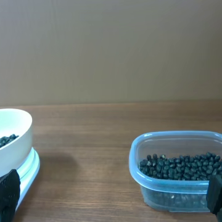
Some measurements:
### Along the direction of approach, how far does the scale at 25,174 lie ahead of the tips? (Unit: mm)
188 millimetres ahead.

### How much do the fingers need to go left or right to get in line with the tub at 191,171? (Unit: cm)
About 11.7 centimetres to the right.

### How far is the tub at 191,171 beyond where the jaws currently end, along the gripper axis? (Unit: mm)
177 millimetres from the fingertips.

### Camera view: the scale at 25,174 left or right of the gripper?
Left, no doubt.

